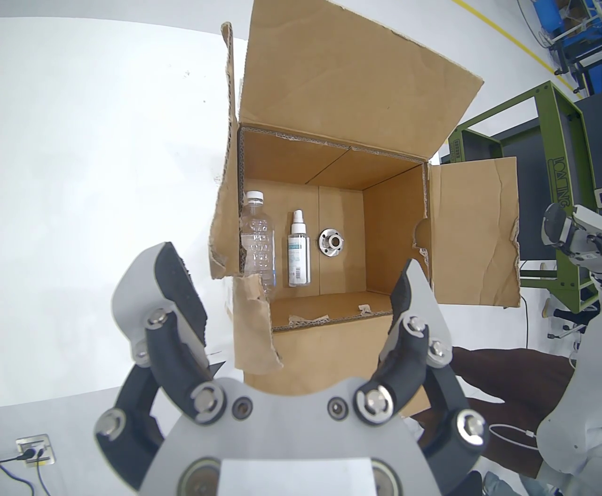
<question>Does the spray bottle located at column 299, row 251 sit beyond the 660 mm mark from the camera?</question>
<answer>No.</answer>
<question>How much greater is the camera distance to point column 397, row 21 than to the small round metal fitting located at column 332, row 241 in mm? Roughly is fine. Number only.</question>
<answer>1031</answer>
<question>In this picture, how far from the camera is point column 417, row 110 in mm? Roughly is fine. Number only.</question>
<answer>274</answer>
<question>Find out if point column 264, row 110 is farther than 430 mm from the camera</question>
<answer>No.</answer>
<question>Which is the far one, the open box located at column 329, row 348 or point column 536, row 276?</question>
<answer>point column 536, row 276</answer>
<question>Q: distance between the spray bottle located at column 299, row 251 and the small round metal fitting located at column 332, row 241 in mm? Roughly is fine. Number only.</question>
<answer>90</answer>
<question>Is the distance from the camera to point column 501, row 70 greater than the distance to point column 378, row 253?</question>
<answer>Yes.</answer>
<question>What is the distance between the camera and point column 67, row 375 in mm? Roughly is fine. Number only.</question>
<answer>296</answer>
